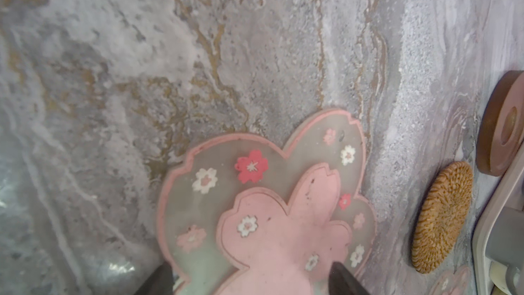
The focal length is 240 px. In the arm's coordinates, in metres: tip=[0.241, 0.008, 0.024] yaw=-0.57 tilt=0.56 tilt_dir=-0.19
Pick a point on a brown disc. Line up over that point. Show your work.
Brown disc: pixel (507, 109)
Where the gripper would land: (229, 248)
Error right in the image ≈ 0.309 m
Error up in the image ≈ 0.037 m
Image right, in the arm's axes = (cos(yaw), sin(yaw)) = (cos(-0.57), sin(-0.57)) = (0.842, -0.540)
Image up, in the arm's axes = (-sin(yaw), cos(yaw)) = (0.540, 0.842)
Move = error right × image right + error up × image up = 0.309 × (0.842, -0.540) + 0.037 × (0.540, 0.842) = (0.280, -0.136) m
Target = tip + move = (0.241, 0.008) + (0.280, -0.136) = (0.521, -0.128) m
Distance to move = √(0.280² + (-0.136)²) = 0.311 m
Lined up already (within 0.02 m)? 0.311 ≥ 0.02, so no
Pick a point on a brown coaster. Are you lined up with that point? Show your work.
Brown coaster: pixel (446, 204)
Where the gripper would land: (229, 248)
Error right in the image ≈ 0.222 m
Error up in the image ≈ -0.041 m (measured in the arm's xy plane; from this camera angle, the point appears above the landing spot)
Image right, in the arm's axes = (cos(yaw), sin(yaw)) = (cos(-0.57), sin(-0.57)) = (0.842, -0.540)
Image up, in the arm's axes = (-sin(yaw), cos(yaw)) = (0.540, 0.842)
Move = error right × image right + error up × image up = 0.222 × (0.842, -0.540) + (-0.041) × (0.540, 0.842) = (0.165, -0.154) m
Target = tip + move = (0.241, 0.008) + (0.165, -0.154) = (0.406, -0.146) m
Distance to move = √(0.165² + (-0.154)²) = 0.226 m
Lined up (within 0.02 m)? 0.226 ≥ 0.02, so no
